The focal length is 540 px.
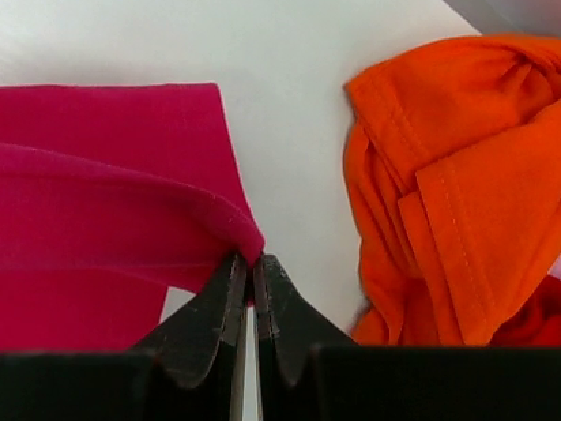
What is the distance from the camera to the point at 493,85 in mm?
271

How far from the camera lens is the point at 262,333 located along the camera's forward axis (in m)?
0.09

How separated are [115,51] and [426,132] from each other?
15.2 centimetres

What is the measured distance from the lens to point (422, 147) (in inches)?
10.58

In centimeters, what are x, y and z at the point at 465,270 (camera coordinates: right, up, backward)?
(8.6, -2.8, -25.6)

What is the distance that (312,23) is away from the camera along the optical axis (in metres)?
0.27

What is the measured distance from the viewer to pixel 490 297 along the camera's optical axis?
252 millimetres

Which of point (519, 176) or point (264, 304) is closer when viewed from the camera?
point (264, 304)

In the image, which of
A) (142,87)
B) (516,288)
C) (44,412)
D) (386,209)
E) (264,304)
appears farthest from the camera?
(386,209)

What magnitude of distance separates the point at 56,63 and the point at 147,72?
1.53 inches

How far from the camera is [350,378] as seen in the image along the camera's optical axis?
0.03 metres

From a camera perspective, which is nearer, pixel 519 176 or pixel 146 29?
pixel 146 29

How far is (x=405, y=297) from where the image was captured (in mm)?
293

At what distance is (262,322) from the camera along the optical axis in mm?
96

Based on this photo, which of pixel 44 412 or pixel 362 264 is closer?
pixel 44 412

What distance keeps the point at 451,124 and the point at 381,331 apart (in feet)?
0.37

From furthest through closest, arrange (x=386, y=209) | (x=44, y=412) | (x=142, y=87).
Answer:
(x=386, y=209)
(x=142, y=87)
(x=44, y=412)

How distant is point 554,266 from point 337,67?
0.524ft

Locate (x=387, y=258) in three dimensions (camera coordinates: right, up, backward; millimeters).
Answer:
(57, -26, -295)

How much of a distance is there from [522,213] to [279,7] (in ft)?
0.49

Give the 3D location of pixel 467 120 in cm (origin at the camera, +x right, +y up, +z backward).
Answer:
(8.9, 4.3, -26.1)

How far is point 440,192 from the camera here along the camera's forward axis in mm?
260

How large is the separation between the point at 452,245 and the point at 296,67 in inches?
4.53
